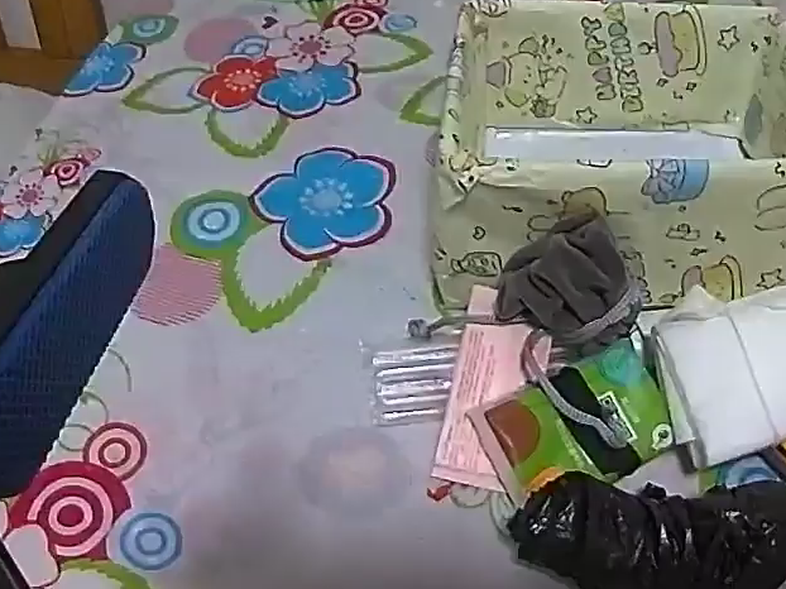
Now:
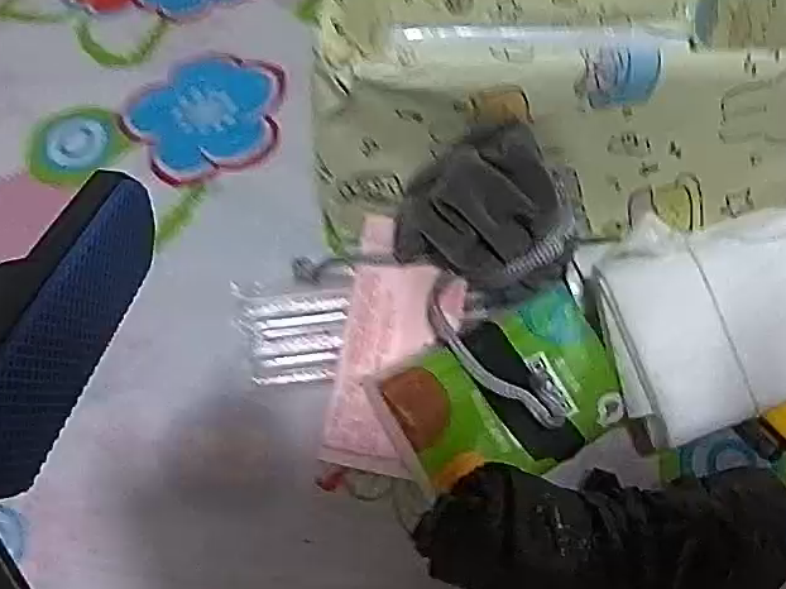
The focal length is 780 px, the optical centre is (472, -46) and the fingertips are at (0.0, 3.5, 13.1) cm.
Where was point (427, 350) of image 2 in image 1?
[521, 389]
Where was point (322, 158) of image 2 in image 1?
[439, 241]
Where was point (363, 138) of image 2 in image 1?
[474, 226]
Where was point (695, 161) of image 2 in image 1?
[736, 245]
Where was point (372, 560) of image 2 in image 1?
[471, 552]
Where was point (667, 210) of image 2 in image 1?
[713, 284]
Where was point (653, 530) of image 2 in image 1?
[691, 526]
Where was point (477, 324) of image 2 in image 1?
[560, 370]
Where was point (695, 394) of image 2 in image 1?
[728, 425]
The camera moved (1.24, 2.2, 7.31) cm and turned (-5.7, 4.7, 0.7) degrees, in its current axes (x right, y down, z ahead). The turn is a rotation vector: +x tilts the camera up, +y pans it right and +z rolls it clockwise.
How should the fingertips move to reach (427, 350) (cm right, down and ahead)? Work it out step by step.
In image 1: (521, 389)
Lens distortion: too large to triangulate
Depth by eye ≈ 21.6 cm
Right of the camera ≈ -1.4 cm
Down from the camera ≈ 12.1 cm
Offset = (right, down, depth) − fingertips = (-1.4, 12.1, 21.6) − (0.0, 3.5, 13.1) = (-1.4, 8.6, 8.5) cm
Is that point where the fingertips would close? no
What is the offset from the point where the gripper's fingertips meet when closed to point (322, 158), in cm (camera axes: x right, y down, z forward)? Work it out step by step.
In image 1: (439, 241)
Lens distortion: too large to triangulate
Depth by eye ≈ 26.5 cm
Right of the camera ≈ -5.3 cm
Down from the camera ≈ 7.2 cm
Offset = (right, down, depth) − fingertips = (-5.3, 7.2, 26.5) − (0.0, 3.5, 13.1) = (-5.3, 3.7, 13.4) cm
Is that point where the fingertips would close? no
